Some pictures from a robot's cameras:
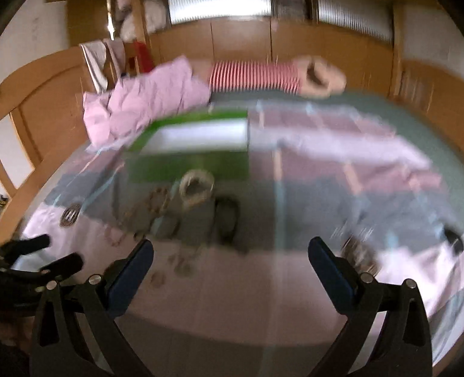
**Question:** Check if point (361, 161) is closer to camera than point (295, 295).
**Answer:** nope

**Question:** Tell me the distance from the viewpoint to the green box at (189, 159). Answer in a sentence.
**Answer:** In camera coordinates, the green box at (189, 159) has a depth of 342 mm.

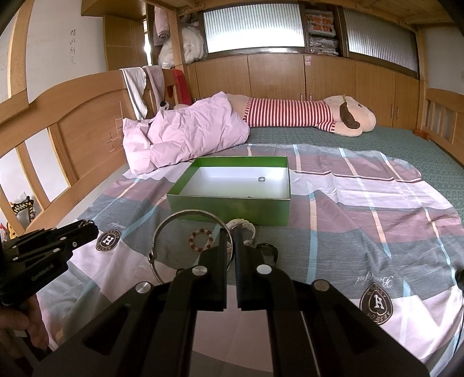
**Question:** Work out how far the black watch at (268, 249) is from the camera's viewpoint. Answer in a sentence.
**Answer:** The camera is separated from the black watch at (268, 249) by 325 mm.

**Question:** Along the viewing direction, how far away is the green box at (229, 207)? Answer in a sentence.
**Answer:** In camera coordinates, the green box at (229, 207) has a depth of 384 mm.

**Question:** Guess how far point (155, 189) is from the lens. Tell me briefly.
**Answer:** From the lens, point (155, 189) is about 552 mm away.

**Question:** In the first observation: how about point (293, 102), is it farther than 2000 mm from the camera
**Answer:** nope

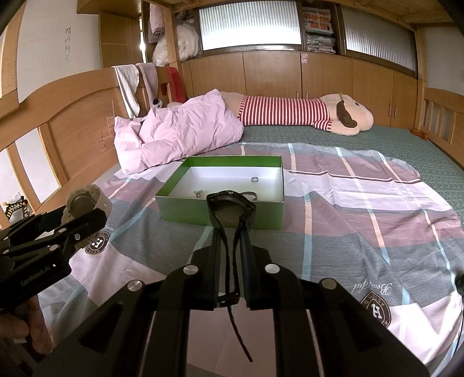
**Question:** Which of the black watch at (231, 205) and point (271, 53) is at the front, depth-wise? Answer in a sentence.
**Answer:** Depth-wise, of the black watch at (231, 205) and point (271, 53), the nearer is the black watch at (231, 205).

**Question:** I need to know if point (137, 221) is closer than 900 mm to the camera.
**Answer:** yep

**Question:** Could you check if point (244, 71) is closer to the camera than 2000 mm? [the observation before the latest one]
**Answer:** yep

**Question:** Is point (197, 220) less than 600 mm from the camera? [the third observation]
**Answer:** yep

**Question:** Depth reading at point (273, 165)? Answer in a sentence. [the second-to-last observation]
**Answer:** Seen from the camera, point (273, 165) lies at a depth of 526 mm.

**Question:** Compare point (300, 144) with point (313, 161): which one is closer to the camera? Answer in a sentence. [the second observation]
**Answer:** Point (300, 144) and point (313, 161) differ in depth, and the closer of them is point (313, 161).

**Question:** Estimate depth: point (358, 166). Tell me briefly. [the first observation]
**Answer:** Point (358, 166) appears at a camera distance of 367 mm.

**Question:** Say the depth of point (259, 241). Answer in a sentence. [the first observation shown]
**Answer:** Seen from the camera, point (259, 241) lies at a depth of 264 mm.

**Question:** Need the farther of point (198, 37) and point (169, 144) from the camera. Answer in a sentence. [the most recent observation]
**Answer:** From the camera's viewpoint, the farther of point (198, 37) and point (169, 144) is point (198, 37).

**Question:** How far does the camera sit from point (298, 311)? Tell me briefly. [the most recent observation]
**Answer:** In camera coordinates, point (298, 311) has a depth of 47 mm.

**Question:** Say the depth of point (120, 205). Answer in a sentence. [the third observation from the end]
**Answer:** The estimated depth of point (120, 205) from the camera is 338 mm.

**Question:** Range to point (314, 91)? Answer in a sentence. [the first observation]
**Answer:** From where the picture was taken, point (314, 91) is about 784 mm away.

